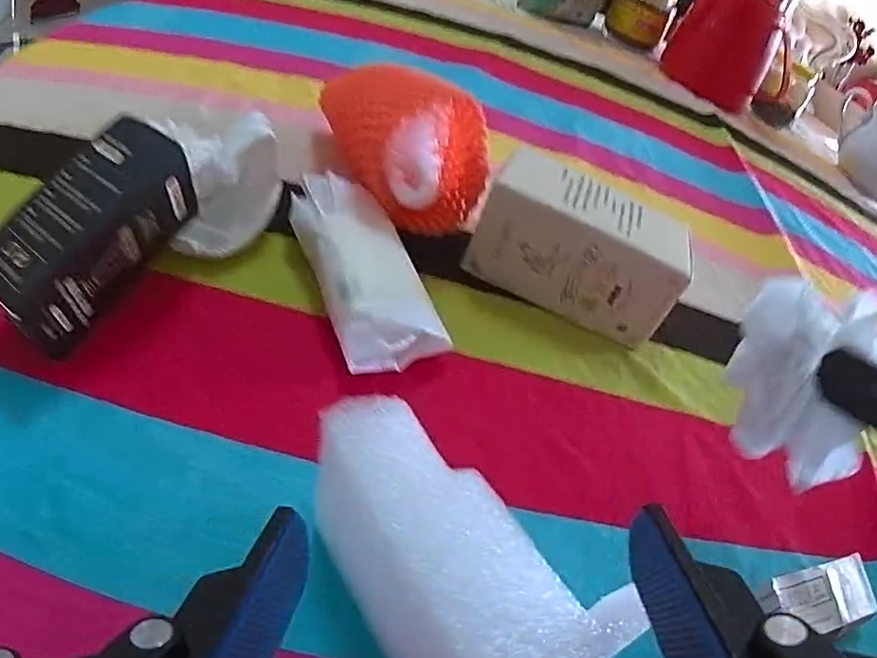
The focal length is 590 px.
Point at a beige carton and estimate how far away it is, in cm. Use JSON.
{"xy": [578, 246], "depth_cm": 25.2}
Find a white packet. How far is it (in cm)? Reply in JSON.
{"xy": [370, 279], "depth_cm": 22.0}
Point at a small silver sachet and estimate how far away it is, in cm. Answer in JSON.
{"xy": [825, 596], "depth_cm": 19.7}
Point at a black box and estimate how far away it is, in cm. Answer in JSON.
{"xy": [85, 236], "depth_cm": 15.9}
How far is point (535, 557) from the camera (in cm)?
13.4
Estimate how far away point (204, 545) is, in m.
0.16
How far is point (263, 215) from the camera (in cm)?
23.8
